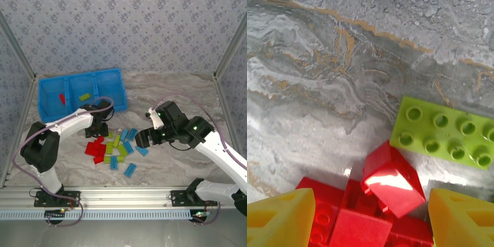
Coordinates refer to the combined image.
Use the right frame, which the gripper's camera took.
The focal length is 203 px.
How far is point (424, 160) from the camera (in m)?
0.136
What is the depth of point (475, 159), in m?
0.121
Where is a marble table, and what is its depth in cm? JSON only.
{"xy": [304, 77], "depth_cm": 12.6}
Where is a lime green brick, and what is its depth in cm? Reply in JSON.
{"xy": [448, 133], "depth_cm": 11.9}
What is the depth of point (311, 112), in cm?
13.2
